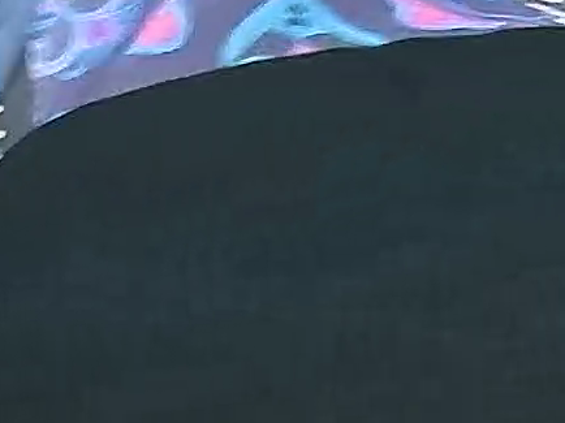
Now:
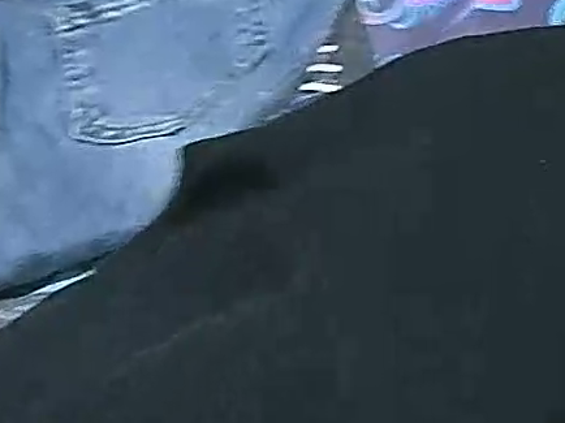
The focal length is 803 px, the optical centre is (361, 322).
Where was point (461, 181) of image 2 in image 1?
[29, 316]
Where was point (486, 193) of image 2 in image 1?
[49, 332]
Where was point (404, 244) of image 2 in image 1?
out of view
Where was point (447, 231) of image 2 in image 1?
[3, 384]
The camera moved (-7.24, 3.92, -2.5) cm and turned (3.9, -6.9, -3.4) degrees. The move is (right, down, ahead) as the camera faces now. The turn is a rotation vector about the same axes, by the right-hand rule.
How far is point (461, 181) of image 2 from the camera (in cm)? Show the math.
Same point in image 1: (29, 316)
Lens distortion: too large to triangulate
Estimated depth ≈ 18.6 cm
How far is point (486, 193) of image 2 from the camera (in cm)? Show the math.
Same point in image 1: (49, 332)
Lens distortion: too large to triangulate
Estimated depth ≈ 18.2 cm
